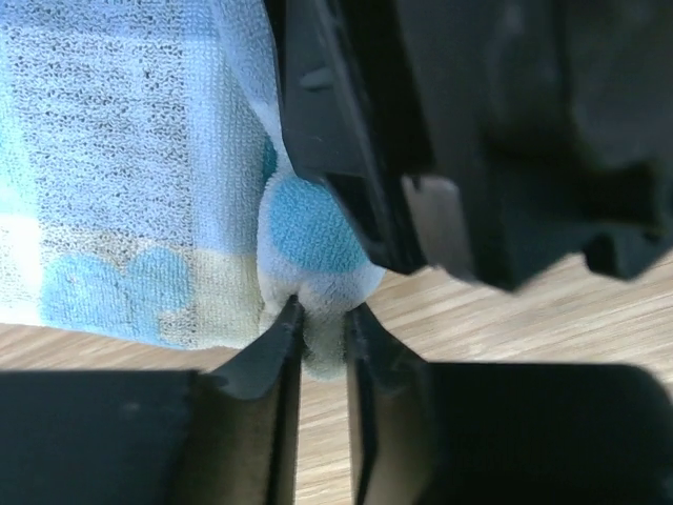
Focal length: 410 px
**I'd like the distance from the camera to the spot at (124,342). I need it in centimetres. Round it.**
18cm

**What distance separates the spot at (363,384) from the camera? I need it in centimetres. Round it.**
8cm

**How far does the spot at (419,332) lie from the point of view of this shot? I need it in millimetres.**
160mm

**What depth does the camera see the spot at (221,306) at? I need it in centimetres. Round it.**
15cm

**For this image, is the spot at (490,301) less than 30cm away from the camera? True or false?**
true

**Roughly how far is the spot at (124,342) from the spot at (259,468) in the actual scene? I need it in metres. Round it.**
0.15m

